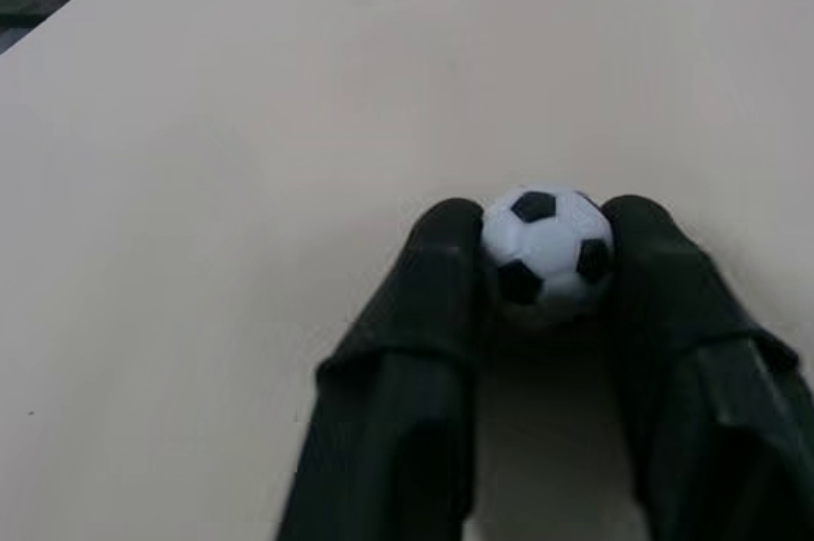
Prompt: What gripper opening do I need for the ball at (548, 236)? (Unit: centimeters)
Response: 1.6 centimeters

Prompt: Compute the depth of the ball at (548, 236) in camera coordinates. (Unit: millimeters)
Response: 78 millimeters

